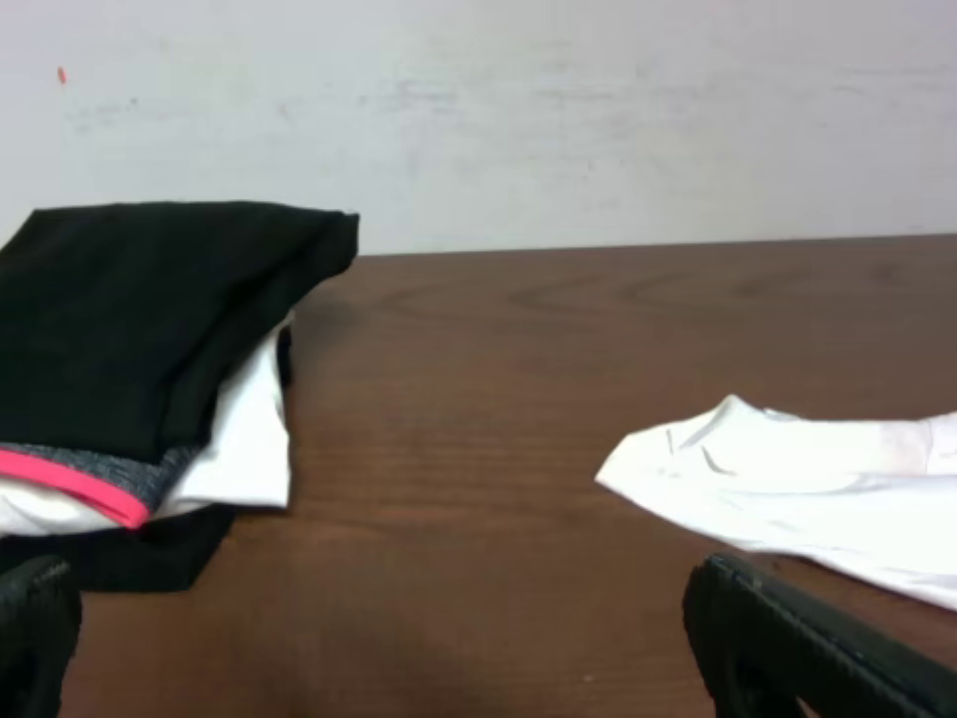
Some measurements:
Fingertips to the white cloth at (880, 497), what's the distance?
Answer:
13.0 inches
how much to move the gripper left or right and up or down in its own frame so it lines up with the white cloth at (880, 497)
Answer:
right by 9.6 inches, down by 5.0 inches
